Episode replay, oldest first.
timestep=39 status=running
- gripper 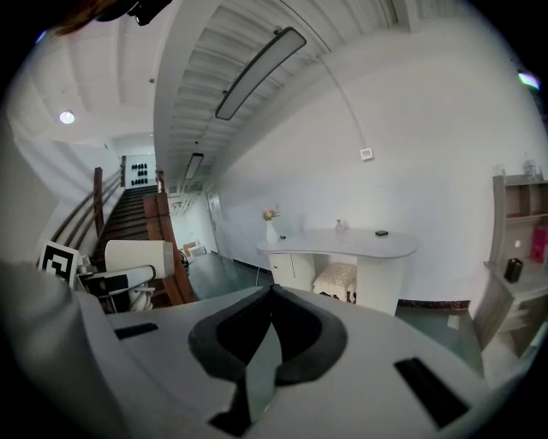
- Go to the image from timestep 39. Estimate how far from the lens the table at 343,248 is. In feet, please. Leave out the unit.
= 2.2
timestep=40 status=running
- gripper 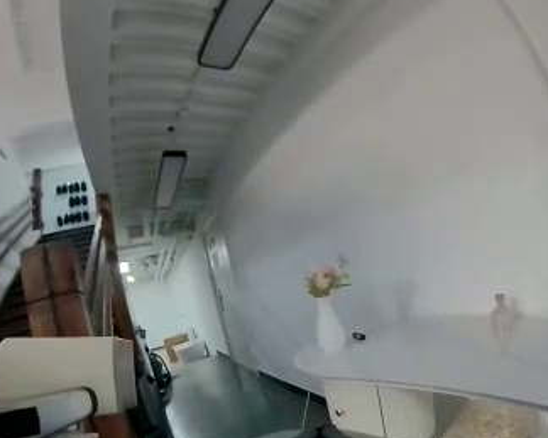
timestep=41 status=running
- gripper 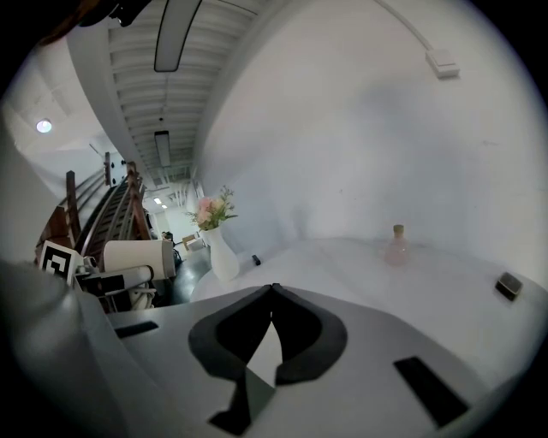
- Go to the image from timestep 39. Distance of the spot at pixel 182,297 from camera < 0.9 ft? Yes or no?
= no
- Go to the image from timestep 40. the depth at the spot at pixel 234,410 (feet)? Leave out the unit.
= 6.3
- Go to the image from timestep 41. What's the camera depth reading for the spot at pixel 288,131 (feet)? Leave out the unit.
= 1.9
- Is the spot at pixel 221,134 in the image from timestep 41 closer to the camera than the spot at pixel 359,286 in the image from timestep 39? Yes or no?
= no
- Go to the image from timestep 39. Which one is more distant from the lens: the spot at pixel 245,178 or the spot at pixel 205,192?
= spot at pixel 205,192
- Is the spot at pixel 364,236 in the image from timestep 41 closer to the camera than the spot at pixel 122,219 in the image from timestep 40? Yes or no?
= yes
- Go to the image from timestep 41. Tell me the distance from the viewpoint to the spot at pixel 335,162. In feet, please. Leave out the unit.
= 1.6
